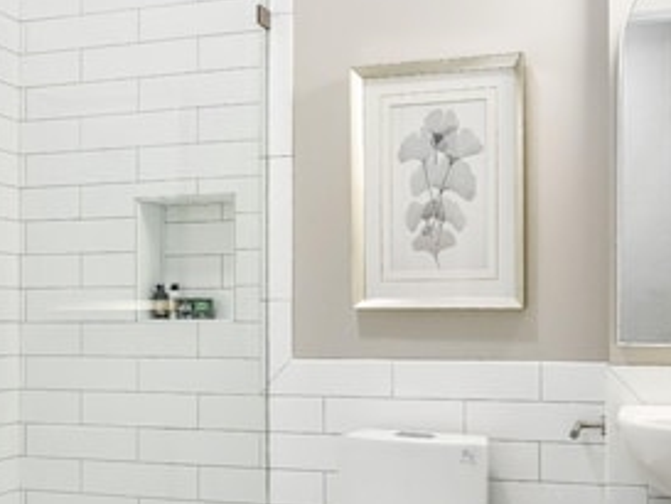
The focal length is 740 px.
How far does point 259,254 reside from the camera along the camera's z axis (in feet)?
7.12

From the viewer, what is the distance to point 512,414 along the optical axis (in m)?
1.83

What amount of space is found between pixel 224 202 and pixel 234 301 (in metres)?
0.26

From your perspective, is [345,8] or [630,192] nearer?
[630,192]

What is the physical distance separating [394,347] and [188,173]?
70 centimetres

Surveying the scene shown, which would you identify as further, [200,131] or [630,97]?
[200,131]

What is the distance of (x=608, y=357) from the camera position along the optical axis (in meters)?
1.74

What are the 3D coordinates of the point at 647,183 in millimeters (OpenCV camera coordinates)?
(735, -164, 1667)

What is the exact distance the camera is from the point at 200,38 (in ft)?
7.00

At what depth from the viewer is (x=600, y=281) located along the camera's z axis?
5.84 ft

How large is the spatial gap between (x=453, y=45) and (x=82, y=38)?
2.96ft

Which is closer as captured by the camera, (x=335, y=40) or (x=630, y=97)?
(x=630, y=97)

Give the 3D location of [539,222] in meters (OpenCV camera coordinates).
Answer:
(0.53, -0.08, 1.85)

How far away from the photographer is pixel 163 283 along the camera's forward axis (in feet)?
6.60

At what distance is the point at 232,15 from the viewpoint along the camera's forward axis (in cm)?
217

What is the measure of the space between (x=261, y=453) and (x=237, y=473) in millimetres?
88

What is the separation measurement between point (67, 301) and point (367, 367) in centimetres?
74

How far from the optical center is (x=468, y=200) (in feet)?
6.31

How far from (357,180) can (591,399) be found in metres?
0.85

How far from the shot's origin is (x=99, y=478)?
1.92 metres

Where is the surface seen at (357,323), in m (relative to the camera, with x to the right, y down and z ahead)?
(0.07, 0.20, 2.05)
